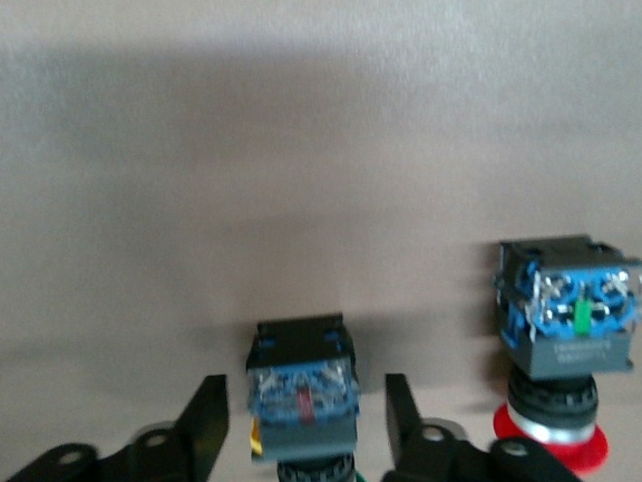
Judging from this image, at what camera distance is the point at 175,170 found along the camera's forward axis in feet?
0.45

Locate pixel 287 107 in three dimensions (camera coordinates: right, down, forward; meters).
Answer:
(-0.010, -0.040, 0.130)

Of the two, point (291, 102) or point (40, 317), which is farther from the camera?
point (40, 317)

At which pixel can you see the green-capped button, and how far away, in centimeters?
[303,397], 13.2 centimeters

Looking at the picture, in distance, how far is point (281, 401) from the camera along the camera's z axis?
13.1 cm

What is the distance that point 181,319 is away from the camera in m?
0.16

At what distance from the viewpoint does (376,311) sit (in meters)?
0.16

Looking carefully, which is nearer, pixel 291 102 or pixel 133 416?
pixel 291 102

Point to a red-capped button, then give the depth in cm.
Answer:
(565,325), 12.8 cm

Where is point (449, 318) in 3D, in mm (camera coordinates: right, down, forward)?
(48, 29, 159)

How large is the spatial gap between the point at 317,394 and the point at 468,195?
8.0 cm

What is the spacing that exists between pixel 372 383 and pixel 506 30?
13.1 centimetres

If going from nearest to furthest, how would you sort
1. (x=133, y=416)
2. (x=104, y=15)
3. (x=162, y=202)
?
(x=104, y=15)
(x=162, y=202)
(x=133, y=416)

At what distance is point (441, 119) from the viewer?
5.22 inches

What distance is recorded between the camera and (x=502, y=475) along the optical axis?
98mm

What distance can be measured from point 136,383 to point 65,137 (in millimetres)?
93

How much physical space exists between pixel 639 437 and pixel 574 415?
0.08 metres

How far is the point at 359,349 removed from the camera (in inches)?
6.44

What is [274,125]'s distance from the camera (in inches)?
5.21
